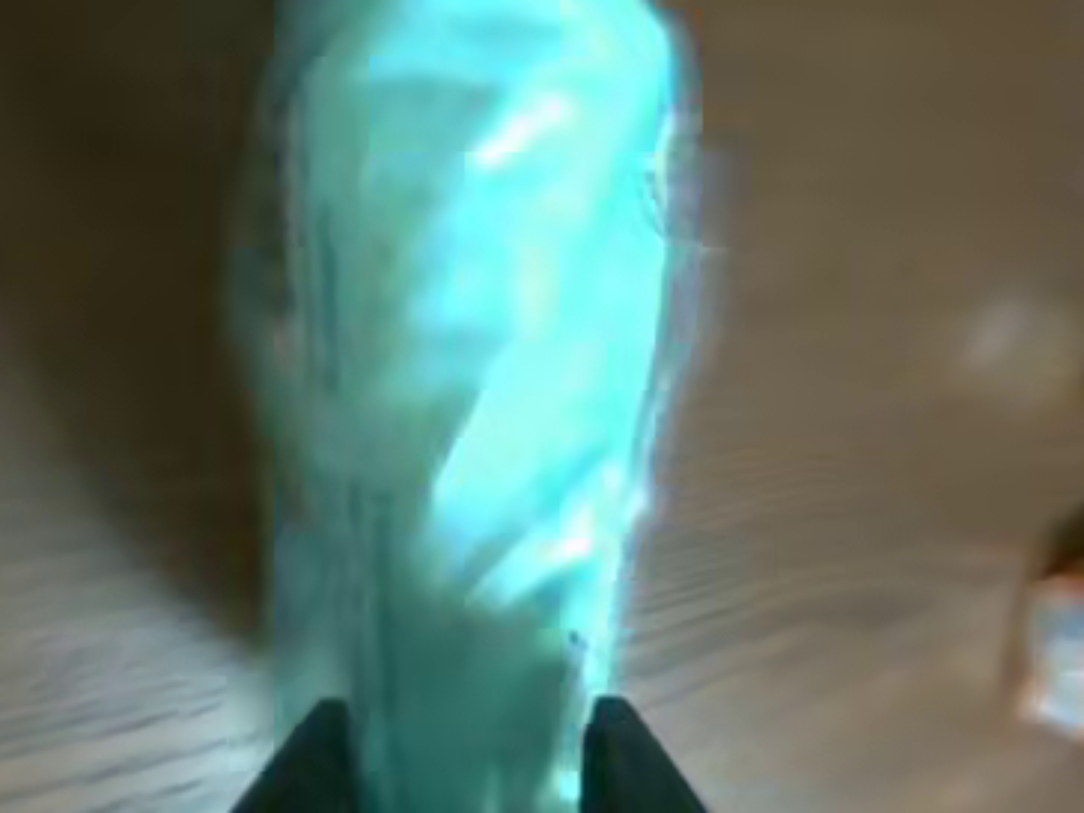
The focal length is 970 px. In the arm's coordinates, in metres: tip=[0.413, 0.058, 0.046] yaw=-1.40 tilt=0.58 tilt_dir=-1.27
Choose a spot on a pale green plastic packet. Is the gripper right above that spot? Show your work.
Pale green plastic packet: at (454, 269)
Spot straight below the gripper: (453, 753)
Offset right in the image: about 0.008 m
Offset up in the image: about 0.045 m
Image right, in the arm's axes = (cos(yaw), sin(yaw)) = (cos(-1.40), sin(-1.40)) = (0.170, -0.985)
Image up, in the arm's axes = (-sin(yaw), cos(yaw)) = (0.985, 0.170)
Move = offset right * image right + offset up * image up = 0.008 * (0.170, -0.985) + 0.045 * (0.985, 0.170) = (0.046, 0.000) m
Target = tip + move = (0.413, 0.058) + (0.046, 0.000) = (0.459, 0.058) m
Length of the move = sqrt(0.046^2 + 0.000^2) = 0.046 m
Lined up (within 0.02 m)? 0.046 >= 0.02, so no
